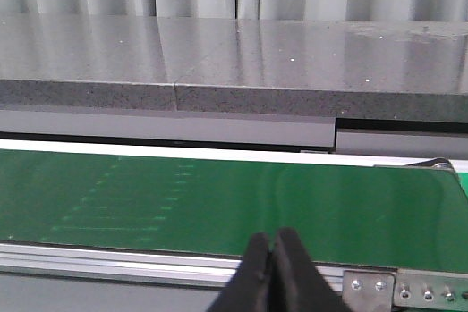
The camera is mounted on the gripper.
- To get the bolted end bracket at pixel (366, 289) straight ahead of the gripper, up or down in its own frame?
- Down
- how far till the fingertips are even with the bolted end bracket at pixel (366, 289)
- ~149 millimeters
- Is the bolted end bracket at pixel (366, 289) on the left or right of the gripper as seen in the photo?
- Right
